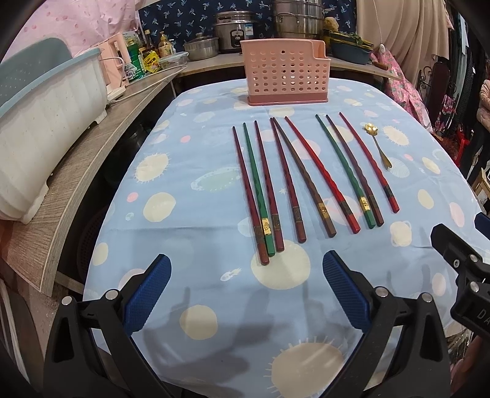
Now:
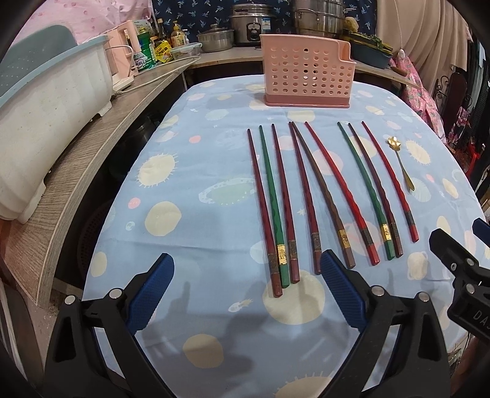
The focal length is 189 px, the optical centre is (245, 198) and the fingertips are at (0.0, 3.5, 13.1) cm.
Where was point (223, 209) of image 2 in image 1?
[212, 193]
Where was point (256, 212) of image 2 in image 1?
[242, 193]
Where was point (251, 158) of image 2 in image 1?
[236, 150]
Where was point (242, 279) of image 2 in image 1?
[231, 252]
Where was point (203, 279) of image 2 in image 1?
[196, 255]
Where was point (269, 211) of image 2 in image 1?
[253, 191]
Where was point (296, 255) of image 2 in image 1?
[279, 226]
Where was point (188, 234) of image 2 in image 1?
[182, 218]
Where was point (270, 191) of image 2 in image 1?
[254, 176]
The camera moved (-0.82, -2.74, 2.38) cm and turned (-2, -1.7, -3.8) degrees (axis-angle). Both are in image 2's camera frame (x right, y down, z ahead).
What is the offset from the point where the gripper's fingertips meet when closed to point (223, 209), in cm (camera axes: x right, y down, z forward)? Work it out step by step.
Same point in image 1: (212, 193)
Lens distortion: small
Without the rotation = (212, 193) rotated by (2, 1.7, 3.8) degrees = (218, 184)
Disparity in y = 184 - 209 = -25 px
Pixels from centre = 184 - 198 = -14 px
Depth = (focal length * move down - pixels from centre * move ahead) / disparity = (189 * (-2.74) - (-14) * 2.38) / (-25) = (-517.86 - (-33.32)) / (-25) = -484.54 / (-25) = 19.4 cm
Right of the camera = (x - centre x) * depth / focal length = (223 - 245) * 19.4 / 189 = -2.3 cm
Down from the camera = (y - centre y) * depth / focal length = (209 - 198) * 19.4 / 189 = 1.1 cm
Offset = (right, down, depth) - fingertips = (-2.3, 1.1, 19.4) - (0.0, 3.5, 13.1) = (-2.3, -2.4, 6.3) cm
If I closed now, would that point be between the fingertips? no
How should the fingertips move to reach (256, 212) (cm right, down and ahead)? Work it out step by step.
Same point in image 1: (242, 193)
Lens distortion: small
Without the rotation = (242, 193) rotated by (2, 1.7, 3.8) degrees = (248, 186)
Disparity in y = 186 - 212 = -26 px
Pixels from centre = 186 - 198 = -12 px
Depth = (focal length * move down - pixels from centre * move ahead) / disparity = (189 * (-2.74) - (-12) * 2.38) / (-26) = (-517.86 - (-28.56)) / (-26) = -489.3 / (-26) = 18.8 cm
Right of the camera = (x - centre x) * depth / focal length = (256 - 245) * 18.8 / 189 = 1.1 cm
Down from the camera = (y - centre y) * depth / focal length = (212 - 198) * 18.8 / 189 = 1.4 cm
Offset = (right, down, depth) - fingertips = (1.1, 1.4, 18.8) - (0.0, 3.5, 13.1) = (1.1, -2.1, 5.7) cm
If I closed now, would that point be between the fingertips? no
